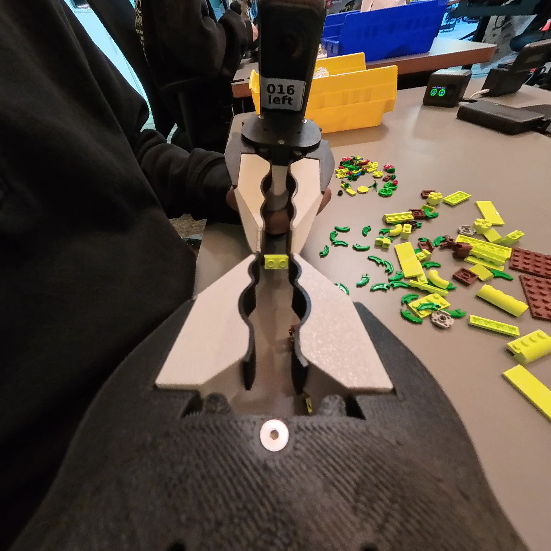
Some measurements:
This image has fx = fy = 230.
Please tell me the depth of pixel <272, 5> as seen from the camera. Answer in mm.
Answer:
145 mm
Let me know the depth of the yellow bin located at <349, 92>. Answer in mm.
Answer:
459 mm
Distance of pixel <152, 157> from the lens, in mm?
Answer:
329 mm
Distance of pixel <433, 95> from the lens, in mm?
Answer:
546 mm
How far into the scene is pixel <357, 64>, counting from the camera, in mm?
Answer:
578 mm
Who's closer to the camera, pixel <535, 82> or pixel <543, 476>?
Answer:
pixel <543, 476>
